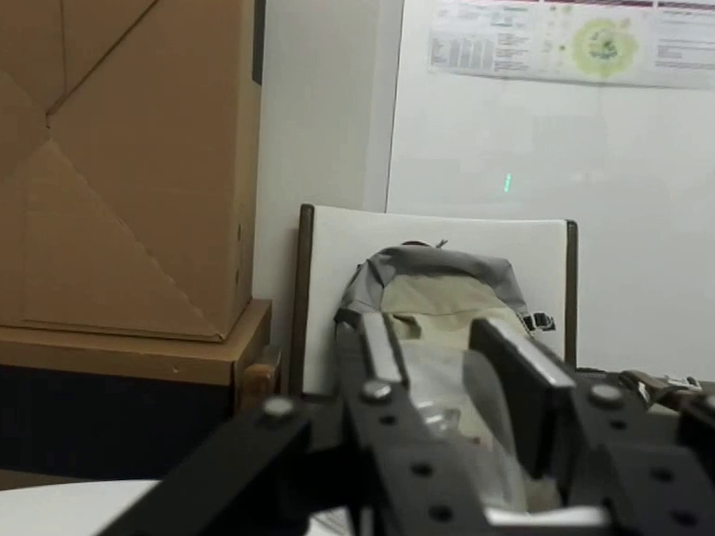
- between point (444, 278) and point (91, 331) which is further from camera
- Point (444, 278).
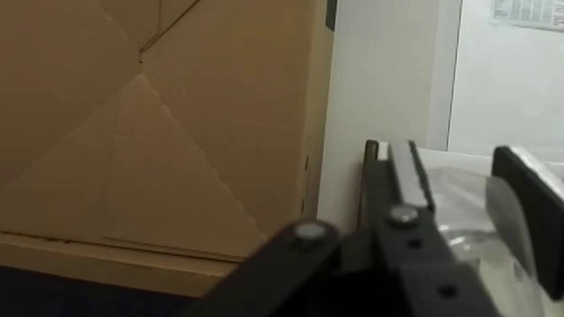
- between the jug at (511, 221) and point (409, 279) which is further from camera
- The jug at (511, 221).
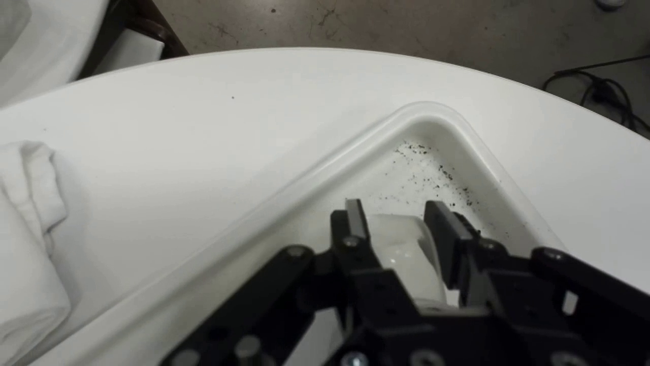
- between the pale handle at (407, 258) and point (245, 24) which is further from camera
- Point (245, 24).
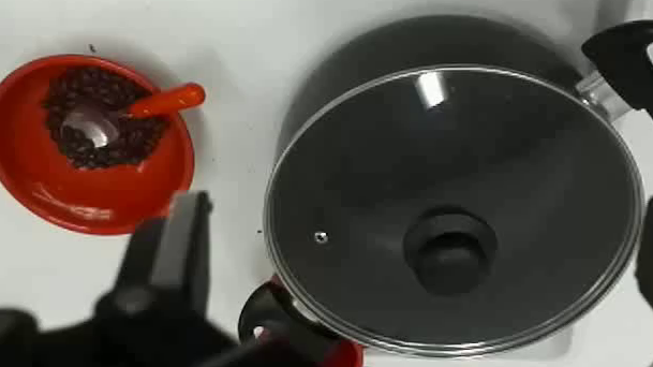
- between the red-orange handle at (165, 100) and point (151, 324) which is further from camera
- The red-orange handle at (165, 100).
